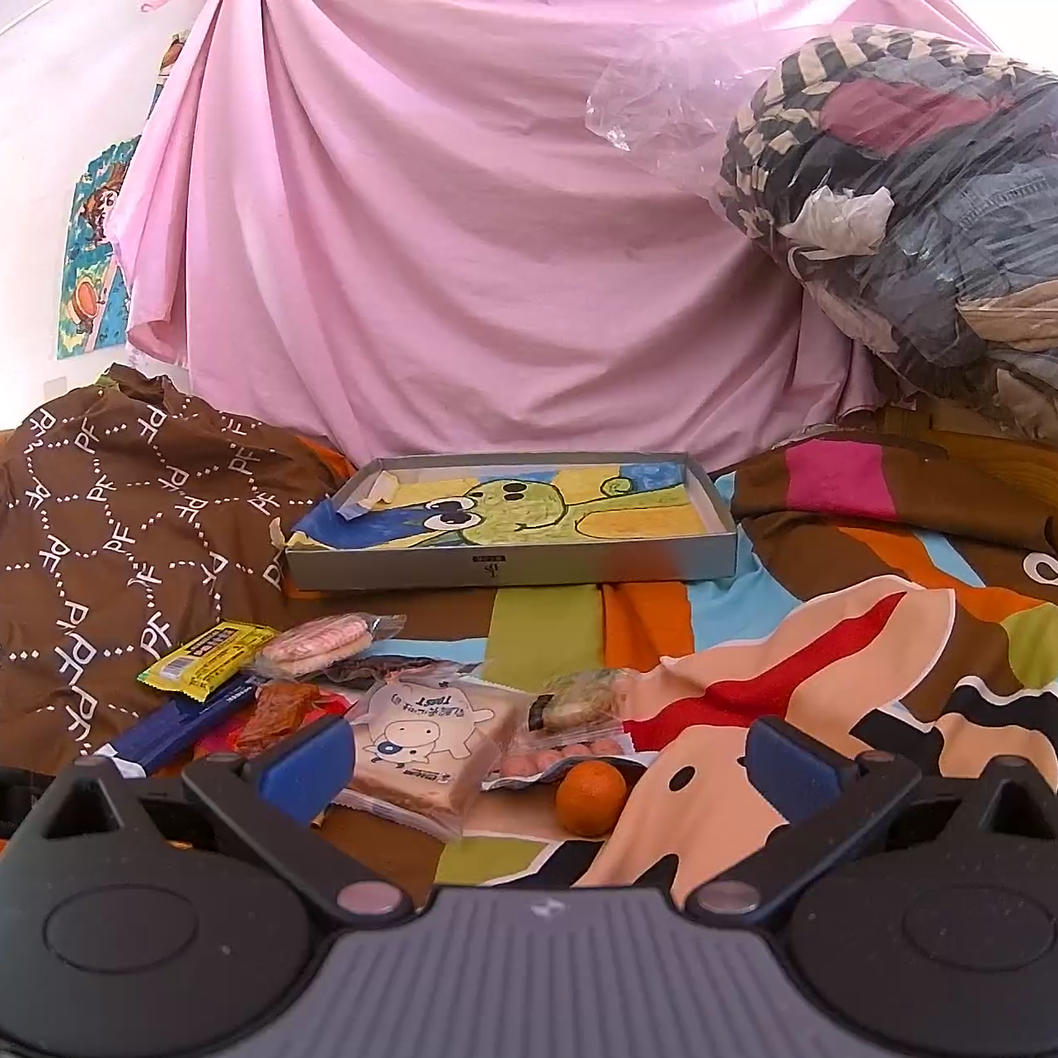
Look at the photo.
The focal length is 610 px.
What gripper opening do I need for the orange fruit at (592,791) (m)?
0.030 m
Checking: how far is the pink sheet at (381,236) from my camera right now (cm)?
63.7 cm
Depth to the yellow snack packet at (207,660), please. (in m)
0.358 m
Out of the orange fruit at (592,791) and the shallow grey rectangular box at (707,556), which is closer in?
The orange fruit
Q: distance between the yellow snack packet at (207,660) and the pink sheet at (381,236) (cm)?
54.1 cm
